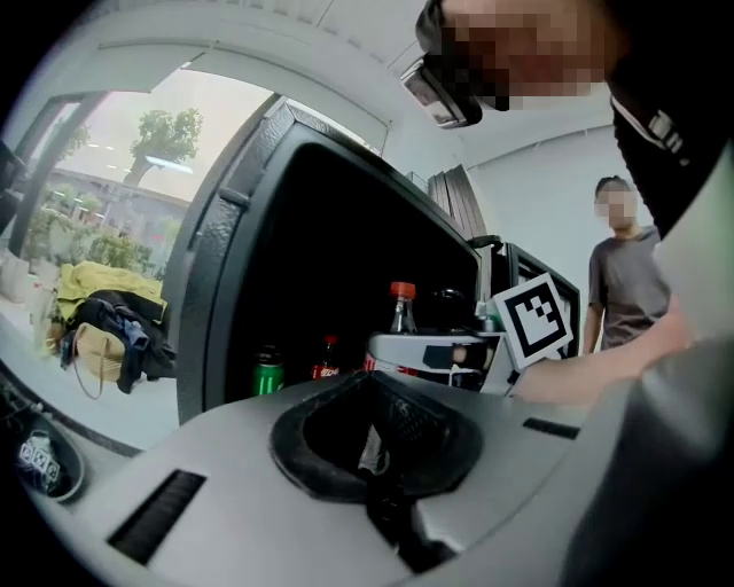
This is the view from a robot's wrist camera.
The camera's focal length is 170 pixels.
Out of the surface at (392, 162) and the small cola bottle seen at (328, 358), which one is the farther away? Answer in JSON.
=> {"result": "surface at (392, 162)"}
Is the surface at (467, 153) further back in the scene than the green can seen at (267, 373)? Answer in JSON.
=> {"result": true}
What's the distance from my viewpoint to the surface at (496, 169)? Give it in centimeters. Answer in JSON.
=> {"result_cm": 139.5}
The surface at (329, 140) or the surface at (498, 170): which one is farther away from the camera? Answer in JSON.
=> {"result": "surface at (498, 170)"}
Which has the larger distance to the camera, the surface at (508, 205) or the surface at (392, 177)? Answer in JSON.
=> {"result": "surface at (508, 205)"}
How far off is the green can seen at (267, 373) from the surface at (508, 205)? Give it in centimeters. Answer in JSON.
=> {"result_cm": 203.9}
